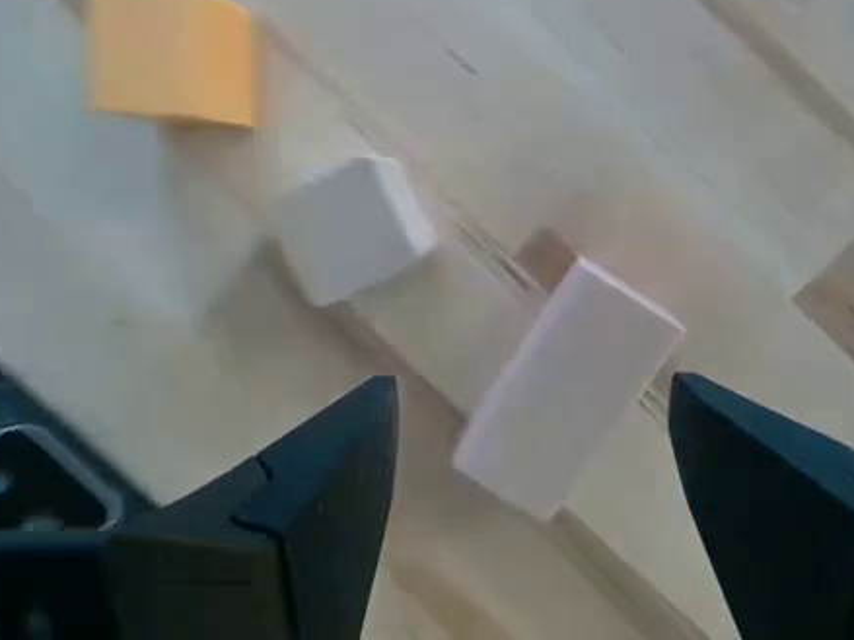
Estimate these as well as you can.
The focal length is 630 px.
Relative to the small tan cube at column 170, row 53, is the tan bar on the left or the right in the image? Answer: right
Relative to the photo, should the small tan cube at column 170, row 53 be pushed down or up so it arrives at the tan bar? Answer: down
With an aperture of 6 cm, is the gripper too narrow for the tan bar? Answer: No
